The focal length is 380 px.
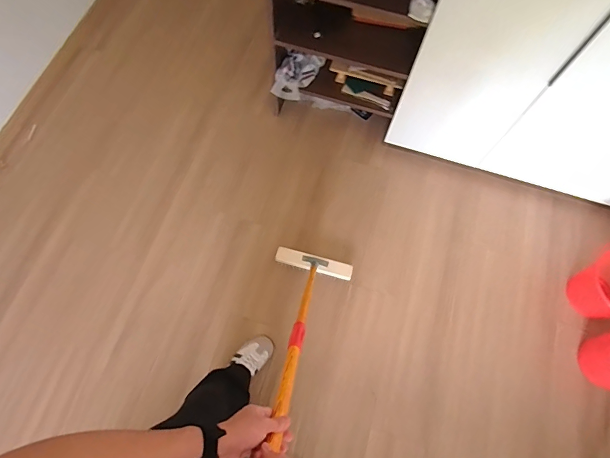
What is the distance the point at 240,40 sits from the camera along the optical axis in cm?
175.2

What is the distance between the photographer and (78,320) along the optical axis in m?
1.343

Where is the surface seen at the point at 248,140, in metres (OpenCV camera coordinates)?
(-0.232, -0.366, 1.575)

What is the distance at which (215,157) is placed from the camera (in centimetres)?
154.9

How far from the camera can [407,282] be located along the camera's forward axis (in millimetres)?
1442

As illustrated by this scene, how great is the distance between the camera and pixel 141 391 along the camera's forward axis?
1.272 metres

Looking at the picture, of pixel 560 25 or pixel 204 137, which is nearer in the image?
pixel 560 25

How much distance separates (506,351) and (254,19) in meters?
1.762

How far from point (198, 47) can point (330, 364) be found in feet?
4.863

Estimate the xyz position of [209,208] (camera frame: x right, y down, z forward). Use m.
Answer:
(-0.375, -0.082, 1.498)

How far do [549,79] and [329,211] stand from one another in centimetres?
83.7

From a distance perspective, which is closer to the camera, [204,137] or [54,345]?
[54,345]

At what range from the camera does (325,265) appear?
138.6cm

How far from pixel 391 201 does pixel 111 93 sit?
4.208 feet

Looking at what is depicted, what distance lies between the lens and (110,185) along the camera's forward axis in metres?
1.517

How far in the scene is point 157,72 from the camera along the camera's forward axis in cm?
169.2

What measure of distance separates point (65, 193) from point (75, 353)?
2.012ft

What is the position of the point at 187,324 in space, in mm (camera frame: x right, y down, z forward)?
(-418, 339, 1362)

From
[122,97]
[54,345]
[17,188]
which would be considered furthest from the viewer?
[122,97]

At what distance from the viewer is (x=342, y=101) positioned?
1.520 metres

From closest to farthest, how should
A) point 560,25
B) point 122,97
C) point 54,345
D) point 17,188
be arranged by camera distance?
point 560,25 < point 54,345 < point 17,188 < point 122,97

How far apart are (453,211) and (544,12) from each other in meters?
0.738

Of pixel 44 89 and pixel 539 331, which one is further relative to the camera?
pixel 44 89
